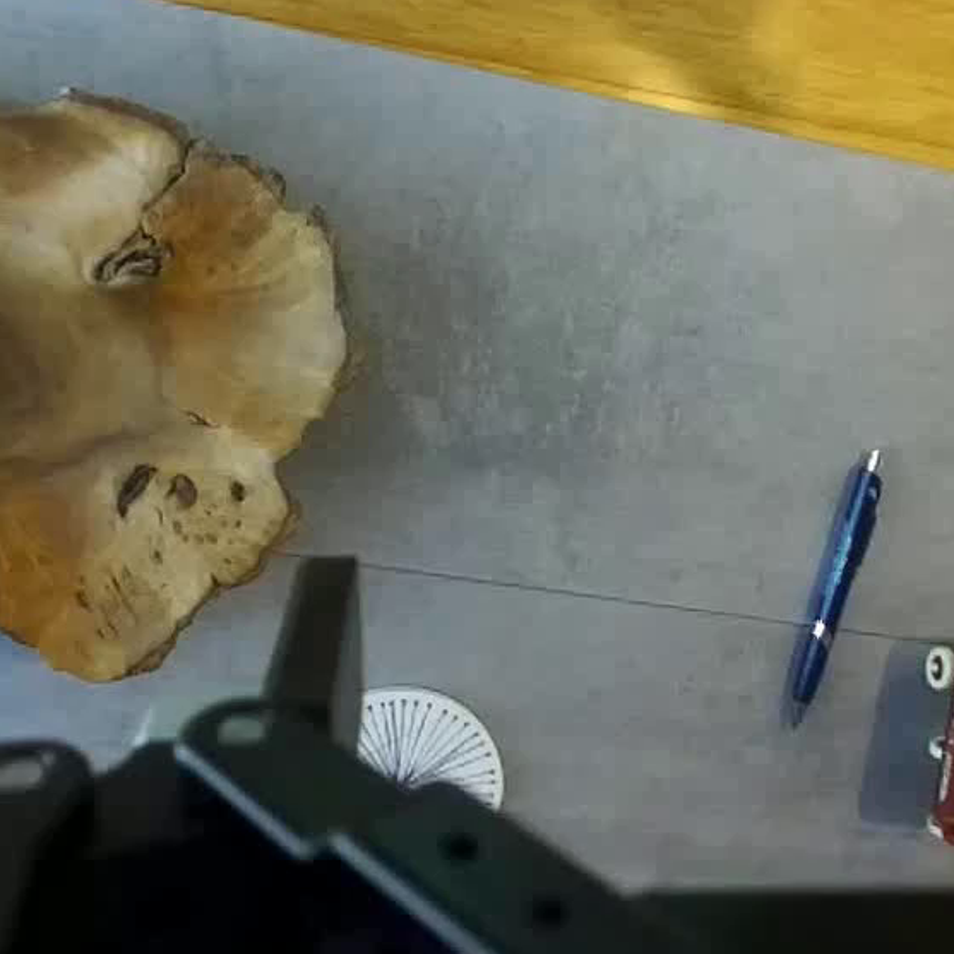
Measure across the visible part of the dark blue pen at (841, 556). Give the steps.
Real span: about 14.1 cm
Edges: (786, 724), (877, 451)
Span in pixels = sqrt((877 - 786)^2 + (724 - 451)^2) = 288 px
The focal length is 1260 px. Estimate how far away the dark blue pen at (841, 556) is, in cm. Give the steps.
Distance = focal length * real span / span in pixels = 1260 * 14.1 / 288 = 61.7 cm
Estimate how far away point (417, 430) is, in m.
0.558
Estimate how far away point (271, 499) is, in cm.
51.0
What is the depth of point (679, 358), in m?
0.567
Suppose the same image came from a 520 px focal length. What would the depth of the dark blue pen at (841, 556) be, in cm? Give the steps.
Distance = focal length * real span / span in pixels = 520 * 14.1 / 288 = 25.5 cm
